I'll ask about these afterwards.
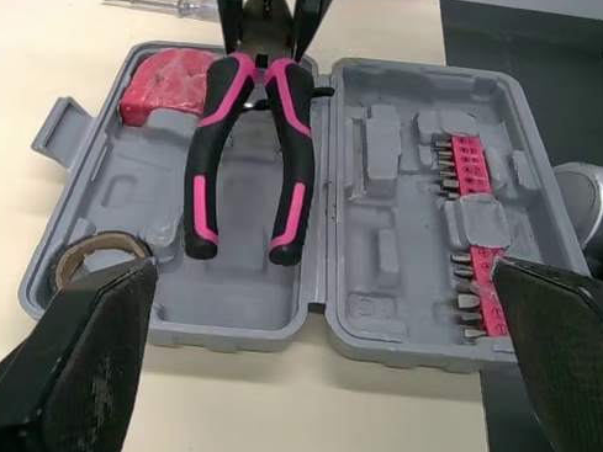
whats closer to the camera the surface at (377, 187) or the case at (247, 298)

The case at (247, 298)

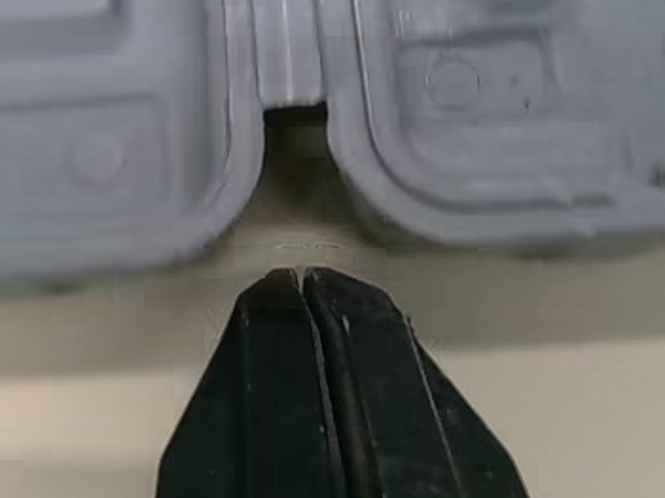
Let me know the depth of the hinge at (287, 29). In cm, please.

9.5 cm

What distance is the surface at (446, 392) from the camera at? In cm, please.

7.2 cm

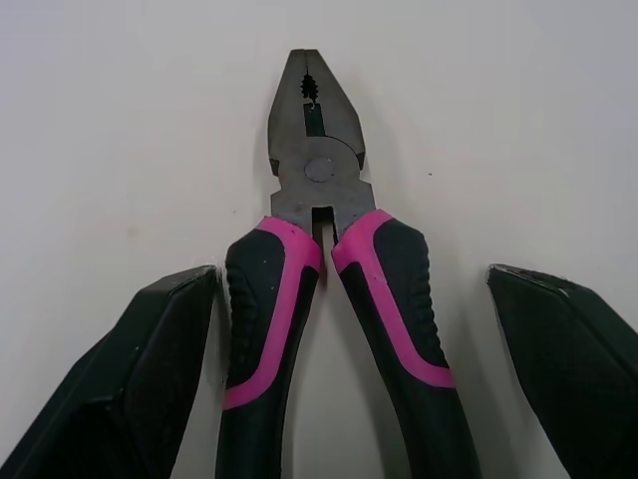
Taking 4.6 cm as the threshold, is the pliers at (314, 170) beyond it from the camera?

Yes

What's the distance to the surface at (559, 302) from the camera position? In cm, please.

7.1 cm

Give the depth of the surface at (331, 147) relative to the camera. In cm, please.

10.4 cm

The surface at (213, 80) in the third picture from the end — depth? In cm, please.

21.3 cm

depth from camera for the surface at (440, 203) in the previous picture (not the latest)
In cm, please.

8.4 cm

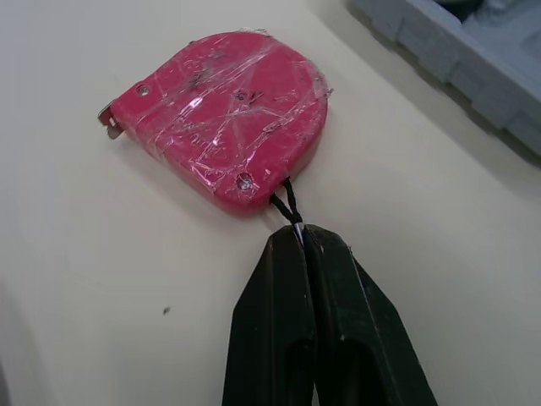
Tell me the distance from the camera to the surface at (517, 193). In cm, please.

10.6 cm

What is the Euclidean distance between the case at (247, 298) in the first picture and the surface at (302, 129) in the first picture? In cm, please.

7.7 cm

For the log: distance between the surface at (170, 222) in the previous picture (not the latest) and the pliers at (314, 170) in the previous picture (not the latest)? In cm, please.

4.4 cm

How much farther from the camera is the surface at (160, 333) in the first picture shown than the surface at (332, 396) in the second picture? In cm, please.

12.3 cm

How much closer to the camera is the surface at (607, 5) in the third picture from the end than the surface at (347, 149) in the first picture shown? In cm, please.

15.4 cm

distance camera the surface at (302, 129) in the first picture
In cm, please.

20.2 cm

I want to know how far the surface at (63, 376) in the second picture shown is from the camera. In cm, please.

9.6 cm

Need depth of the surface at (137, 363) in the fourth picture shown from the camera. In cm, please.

9.1 cm

